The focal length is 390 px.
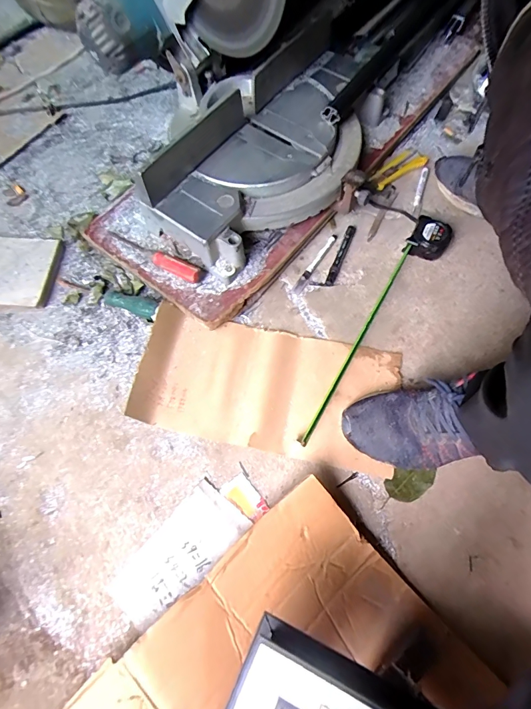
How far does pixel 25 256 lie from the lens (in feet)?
2.125

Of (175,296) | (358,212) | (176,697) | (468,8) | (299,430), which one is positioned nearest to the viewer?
(176,697)

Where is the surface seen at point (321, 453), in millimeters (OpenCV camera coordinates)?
(80, 141, 552)

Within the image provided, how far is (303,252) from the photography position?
0.676 meters

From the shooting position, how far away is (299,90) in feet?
2.271

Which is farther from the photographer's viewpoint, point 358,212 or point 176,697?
point 358,212

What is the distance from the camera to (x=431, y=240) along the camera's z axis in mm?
649

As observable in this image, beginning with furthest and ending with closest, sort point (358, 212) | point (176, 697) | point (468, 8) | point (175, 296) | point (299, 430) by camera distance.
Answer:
point (468, 8) → point (358, 212) → point (175, 296) → point (299, 430) → point (176, 697)

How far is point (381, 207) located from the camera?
2.359 feet

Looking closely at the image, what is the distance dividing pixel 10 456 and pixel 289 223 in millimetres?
542

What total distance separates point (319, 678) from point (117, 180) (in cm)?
80.2

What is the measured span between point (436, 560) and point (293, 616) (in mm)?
196

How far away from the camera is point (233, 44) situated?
0.548m

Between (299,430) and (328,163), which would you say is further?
(328,163)

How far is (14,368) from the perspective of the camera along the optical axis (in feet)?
1.937

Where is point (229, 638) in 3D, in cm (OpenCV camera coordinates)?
(-4.1, 32.3, 44.1)

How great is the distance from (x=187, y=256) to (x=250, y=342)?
0.181 m

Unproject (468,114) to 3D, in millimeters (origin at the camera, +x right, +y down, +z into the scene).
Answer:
(414, -489, 791)

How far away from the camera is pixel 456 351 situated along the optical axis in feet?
2.018

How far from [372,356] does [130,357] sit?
380mm

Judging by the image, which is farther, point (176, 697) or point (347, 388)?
point (347, 388)

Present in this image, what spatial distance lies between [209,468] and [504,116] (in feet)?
1.621

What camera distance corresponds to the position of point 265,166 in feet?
2.047
